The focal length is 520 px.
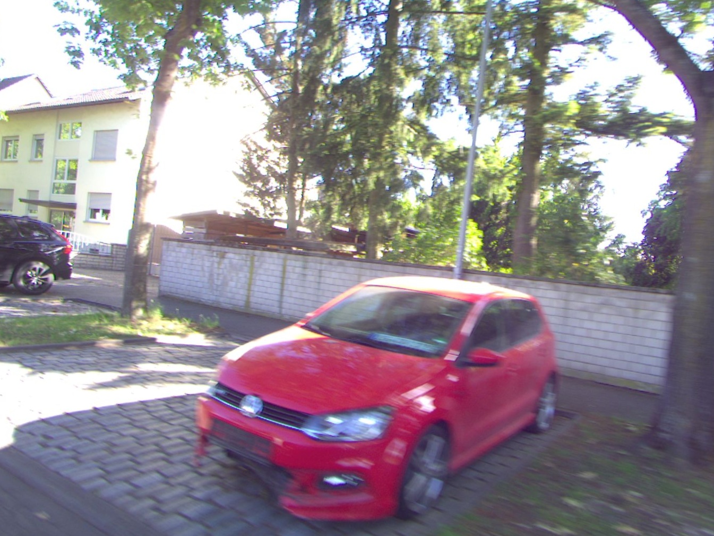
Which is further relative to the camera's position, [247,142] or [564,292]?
[247,142]

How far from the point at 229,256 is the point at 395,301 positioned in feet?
29.2

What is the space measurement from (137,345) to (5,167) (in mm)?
29049

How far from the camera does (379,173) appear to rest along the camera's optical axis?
10.1 metres

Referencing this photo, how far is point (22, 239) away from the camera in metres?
12.3

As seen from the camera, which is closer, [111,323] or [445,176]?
[111,323]

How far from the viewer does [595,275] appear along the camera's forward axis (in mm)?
7725

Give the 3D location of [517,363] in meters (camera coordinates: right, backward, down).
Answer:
(1.39, -4.35, 0.79)

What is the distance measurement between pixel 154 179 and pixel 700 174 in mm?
8093

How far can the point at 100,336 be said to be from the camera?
26.2 feet

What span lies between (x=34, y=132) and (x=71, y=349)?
2691cm

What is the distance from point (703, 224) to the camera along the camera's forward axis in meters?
3.98

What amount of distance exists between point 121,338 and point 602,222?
7.36 meters

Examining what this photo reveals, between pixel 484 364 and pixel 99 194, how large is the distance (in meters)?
25.9

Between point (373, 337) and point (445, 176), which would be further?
point (445, 176)

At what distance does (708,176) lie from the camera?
13.0 feet

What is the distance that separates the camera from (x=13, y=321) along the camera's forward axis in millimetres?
8356

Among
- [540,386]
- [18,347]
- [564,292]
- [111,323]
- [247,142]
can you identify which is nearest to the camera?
[540,386]

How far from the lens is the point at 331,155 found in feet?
33.6

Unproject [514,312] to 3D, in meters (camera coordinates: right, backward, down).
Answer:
(1.43, -4.57, 0.38)

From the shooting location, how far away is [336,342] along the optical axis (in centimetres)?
379

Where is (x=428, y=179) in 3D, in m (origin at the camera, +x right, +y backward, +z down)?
(1.58, -11.44, -1.86)

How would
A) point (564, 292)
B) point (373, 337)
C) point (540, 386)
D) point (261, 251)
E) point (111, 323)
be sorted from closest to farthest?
1. point (373, 337)
2. point (540, 386)
3. point (564, 292)
4. point (111, 323)
5. point (261, 251)
